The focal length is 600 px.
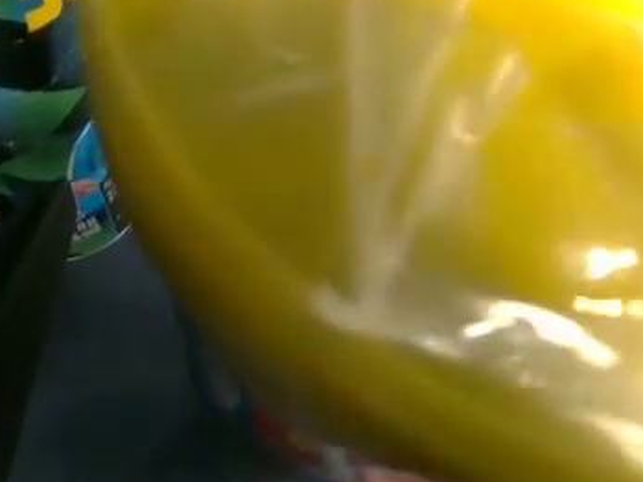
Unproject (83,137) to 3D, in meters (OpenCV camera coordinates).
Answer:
(-0.075, -0.032, 0.181)

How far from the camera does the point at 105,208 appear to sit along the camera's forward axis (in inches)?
8.60

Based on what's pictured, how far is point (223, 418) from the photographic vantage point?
22.0 centimetres

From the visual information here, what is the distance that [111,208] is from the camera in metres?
0.222

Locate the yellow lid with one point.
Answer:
(470, 164)

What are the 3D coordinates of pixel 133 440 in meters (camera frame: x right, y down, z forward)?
(-0.069, 0.073, 0.214)

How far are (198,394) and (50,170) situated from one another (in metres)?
0.098

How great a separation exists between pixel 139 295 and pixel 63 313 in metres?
0.030

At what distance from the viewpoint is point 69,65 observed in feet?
0.513

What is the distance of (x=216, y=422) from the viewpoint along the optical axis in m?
0.219

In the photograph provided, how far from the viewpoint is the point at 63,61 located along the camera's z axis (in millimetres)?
153

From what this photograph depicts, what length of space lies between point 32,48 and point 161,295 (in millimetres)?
117

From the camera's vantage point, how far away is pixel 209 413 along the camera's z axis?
0.220m

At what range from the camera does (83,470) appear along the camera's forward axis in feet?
0.681
